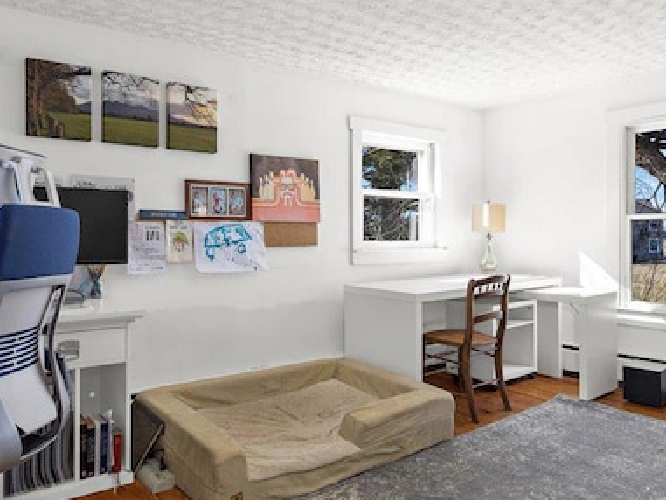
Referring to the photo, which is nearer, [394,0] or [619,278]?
[394,0]

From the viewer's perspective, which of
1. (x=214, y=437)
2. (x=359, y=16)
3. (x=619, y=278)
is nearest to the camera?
(x=214, y=437)

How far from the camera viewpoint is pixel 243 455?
89.0 inches

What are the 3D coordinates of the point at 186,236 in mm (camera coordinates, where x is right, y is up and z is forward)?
(-905, 80, 3268)

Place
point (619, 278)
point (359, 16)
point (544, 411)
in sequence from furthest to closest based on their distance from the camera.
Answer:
point (619, 278) > point (544, 411) > point (359, 16)

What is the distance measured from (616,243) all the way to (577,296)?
2.55ft

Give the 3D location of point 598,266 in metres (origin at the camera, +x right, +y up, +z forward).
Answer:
(2.11, -0.13, 4.23)

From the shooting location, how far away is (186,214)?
328 centimetres

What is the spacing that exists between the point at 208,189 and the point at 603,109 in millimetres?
3128

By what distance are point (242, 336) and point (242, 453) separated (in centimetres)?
132

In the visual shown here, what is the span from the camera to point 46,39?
112 inches

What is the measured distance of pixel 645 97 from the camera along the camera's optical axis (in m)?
3.98

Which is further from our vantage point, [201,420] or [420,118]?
[420,118]

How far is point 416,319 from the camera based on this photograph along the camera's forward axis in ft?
11.1

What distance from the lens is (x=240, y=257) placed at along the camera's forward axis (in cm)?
348

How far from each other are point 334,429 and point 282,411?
42 cm

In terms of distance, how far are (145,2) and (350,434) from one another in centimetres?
242

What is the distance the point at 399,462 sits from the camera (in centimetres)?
272

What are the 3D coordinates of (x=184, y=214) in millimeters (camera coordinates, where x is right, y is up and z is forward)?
(-915, 219, 3267)

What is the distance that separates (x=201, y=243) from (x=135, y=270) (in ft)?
1.44

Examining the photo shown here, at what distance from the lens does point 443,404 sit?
295 centimetres

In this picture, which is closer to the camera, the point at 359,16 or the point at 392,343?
the point at 359,16

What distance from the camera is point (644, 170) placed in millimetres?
4091
